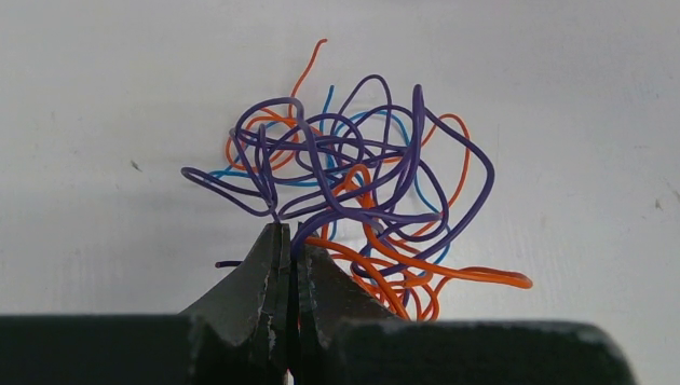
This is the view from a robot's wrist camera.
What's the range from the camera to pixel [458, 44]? 28.8 cm.
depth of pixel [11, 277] Its depth is about 21.5 cm.
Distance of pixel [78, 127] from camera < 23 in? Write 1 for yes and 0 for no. 1
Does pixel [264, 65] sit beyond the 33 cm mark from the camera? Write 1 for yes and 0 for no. 0
